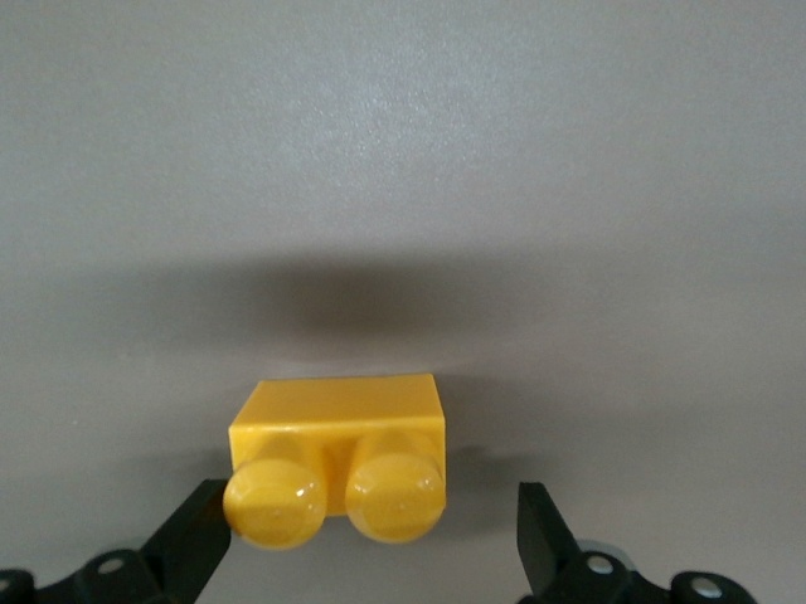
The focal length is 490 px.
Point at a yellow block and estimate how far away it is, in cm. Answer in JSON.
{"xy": [334, 446], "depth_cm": 14.2}
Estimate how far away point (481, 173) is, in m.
0.161
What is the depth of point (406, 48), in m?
0.152
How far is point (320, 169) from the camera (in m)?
0.157
